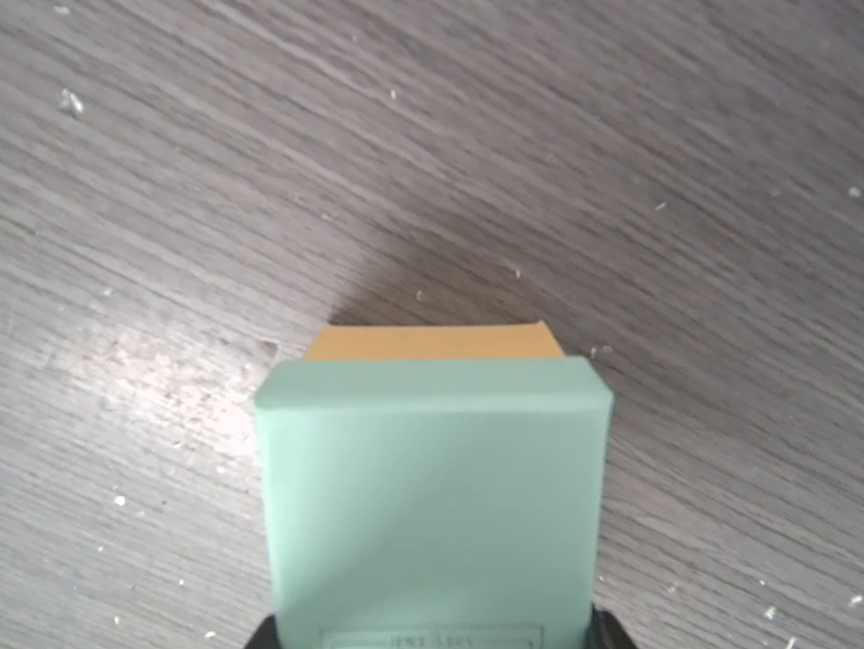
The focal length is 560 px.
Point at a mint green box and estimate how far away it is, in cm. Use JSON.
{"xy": [430, 465], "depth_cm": 7.5}
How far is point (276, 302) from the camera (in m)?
0.122
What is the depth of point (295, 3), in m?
0.107
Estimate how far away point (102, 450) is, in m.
0.131
